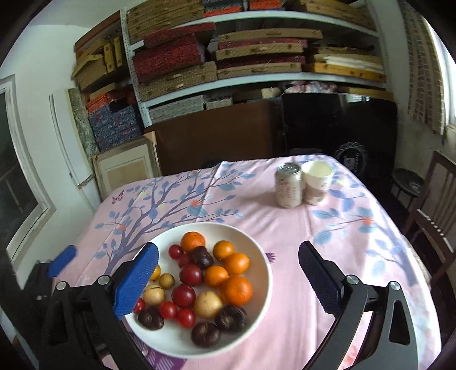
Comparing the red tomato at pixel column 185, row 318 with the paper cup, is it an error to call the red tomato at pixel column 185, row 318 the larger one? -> yes
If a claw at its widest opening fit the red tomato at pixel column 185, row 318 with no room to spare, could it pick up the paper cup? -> no
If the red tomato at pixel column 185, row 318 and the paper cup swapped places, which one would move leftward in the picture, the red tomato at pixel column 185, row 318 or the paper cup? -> the paper cup
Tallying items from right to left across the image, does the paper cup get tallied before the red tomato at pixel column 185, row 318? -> yes
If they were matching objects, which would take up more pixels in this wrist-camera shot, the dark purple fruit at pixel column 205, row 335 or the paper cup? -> the dark purple fruit
